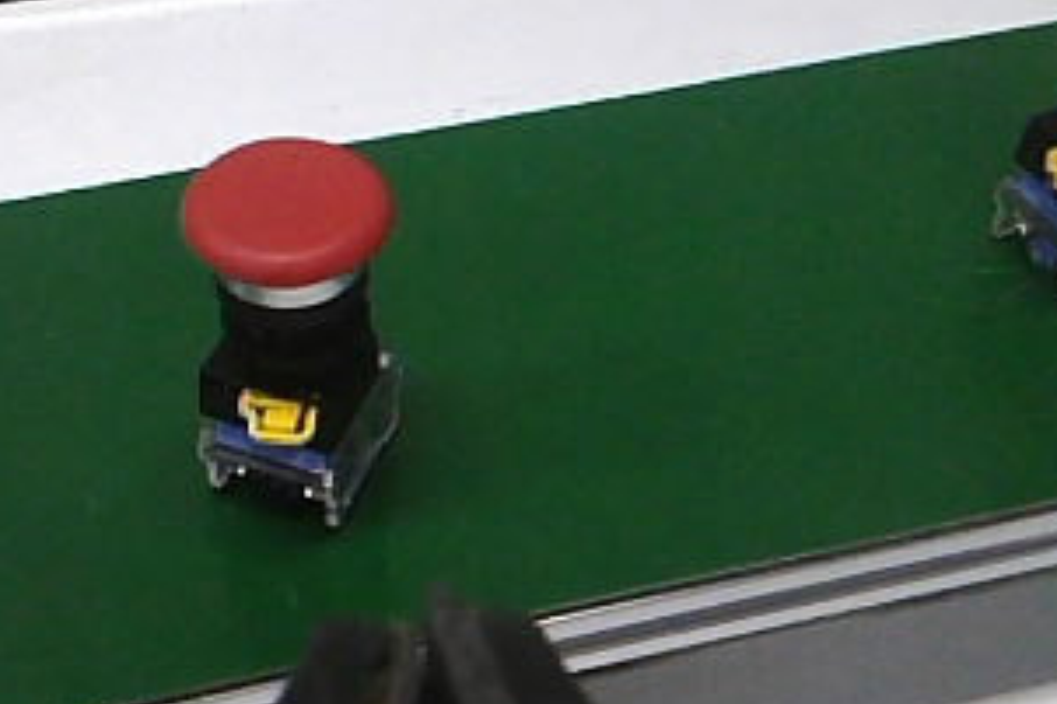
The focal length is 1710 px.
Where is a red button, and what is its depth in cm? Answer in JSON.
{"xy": [288, 211], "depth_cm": 30.5}
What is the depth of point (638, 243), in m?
0.410
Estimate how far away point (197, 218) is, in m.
0.305
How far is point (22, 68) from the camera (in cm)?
57.0
